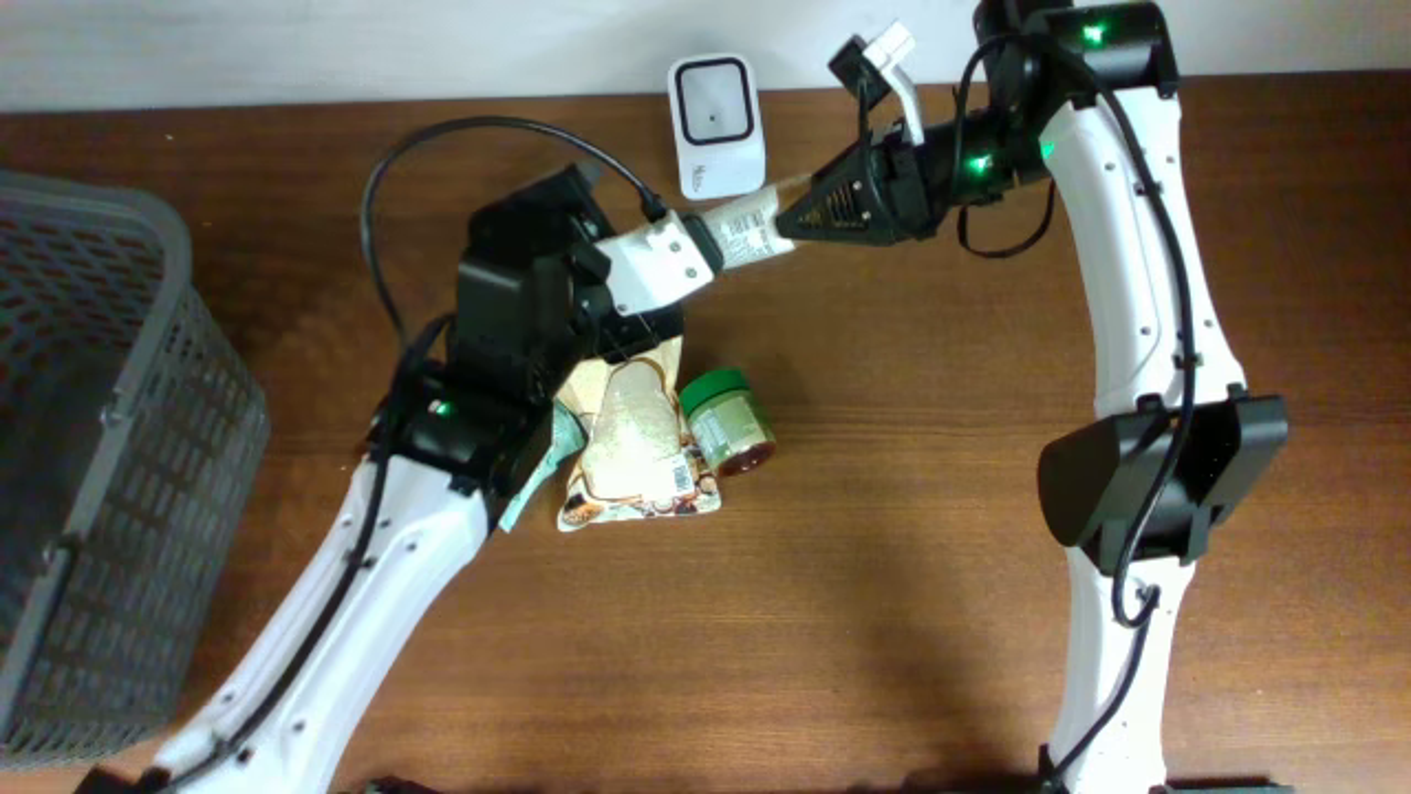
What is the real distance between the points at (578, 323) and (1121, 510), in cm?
33.1
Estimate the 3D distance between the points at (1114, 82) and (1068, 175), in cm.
5.4
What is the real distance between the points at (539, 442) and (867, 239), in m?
0.27
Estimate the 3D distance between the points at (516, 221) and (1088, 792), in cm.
51.4
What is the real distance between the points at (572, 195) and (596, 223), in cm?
2.4
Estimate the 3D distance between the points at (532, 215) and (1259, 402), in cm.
39.2
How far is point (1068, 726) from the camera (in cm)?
67.8
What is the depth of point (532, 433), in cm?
53.9
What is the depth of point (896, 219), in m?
0.67
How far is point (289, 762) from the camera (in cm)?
41.6
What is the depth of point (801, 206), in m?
0.69
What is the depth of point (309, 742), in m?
0.42
